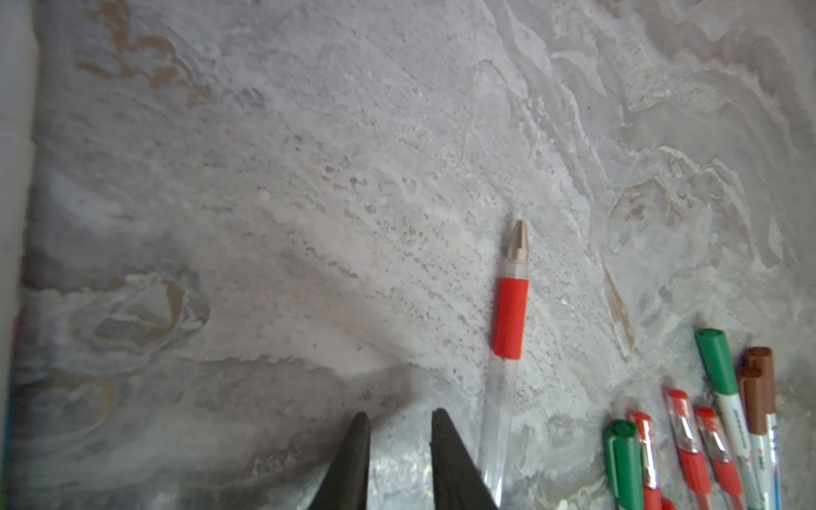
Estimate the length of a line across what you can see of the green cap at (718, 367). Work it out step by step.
Real size: about 4.2 cm
Opposite edges: (708, 329), (726, 395)
Size in pixels = sqrt((726 - 708)^2 + (395 - 329)^2) = 68 px
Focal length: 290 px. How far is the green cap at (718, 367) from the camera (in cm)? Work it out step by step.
Depth = focal length * real size / size in pixels = 290 * 4.2 / 68 = 17.9 cm
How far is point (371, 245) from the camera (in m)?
0.098
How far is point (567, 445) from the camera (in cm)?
13.6
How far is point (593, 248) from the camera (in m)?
0.139
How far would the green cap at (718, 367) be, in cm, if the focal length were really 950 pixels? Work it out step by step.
Depth = focal length * real size / size in pixels = 950 * 4.2 / 68 = 58.7 cm
